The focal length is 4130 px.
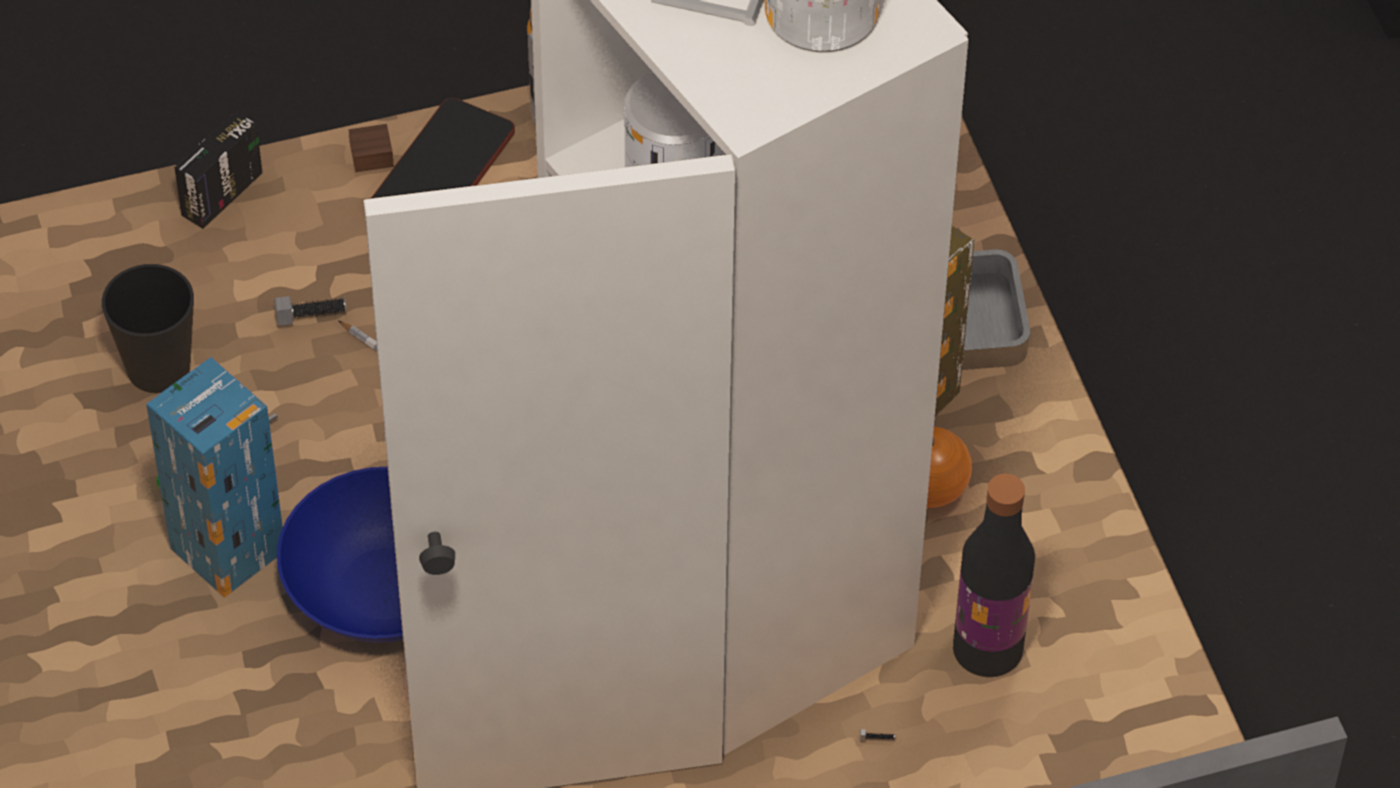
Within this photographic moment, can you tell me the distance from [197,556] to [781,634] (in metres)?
0.524

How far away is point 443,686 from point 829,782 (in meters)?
0.358

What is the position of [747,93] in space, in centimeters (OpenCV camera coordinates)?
(3.3, -20.7, 284.7)

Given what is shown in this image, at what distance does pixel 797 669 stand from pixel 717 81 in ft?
2.306

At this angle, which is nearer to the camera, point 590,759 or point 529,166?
point 590,759

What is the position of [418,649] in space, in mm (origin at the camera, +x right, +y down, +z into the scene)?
(-219, 199, 3208)

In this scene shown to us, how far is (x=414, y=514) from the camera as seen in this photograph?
3.064 m

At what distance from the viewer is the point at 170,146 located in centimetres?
493.5

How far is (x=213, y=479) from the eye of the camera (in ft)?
11.105

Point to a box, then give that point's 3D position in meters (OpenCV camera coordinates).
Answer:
(216, 475), at (-0.397, 0.067, 3.385)

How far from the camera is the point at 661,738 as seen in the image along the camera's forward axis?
11.059 ft

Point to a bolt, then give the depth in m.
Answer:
(299,310), 3.681 m

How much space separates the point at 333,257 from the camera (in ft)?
12.269

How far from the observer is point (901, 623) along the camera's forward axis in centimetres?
344.8

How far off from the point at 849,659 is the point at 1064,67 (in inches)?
68.10

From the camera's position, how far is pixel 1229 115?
16.329 feet

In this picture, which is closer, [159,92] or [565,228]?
[565,228]

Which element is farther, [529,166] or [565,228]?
[529,166]

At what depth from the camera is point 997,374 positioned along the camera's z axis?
366.5cm
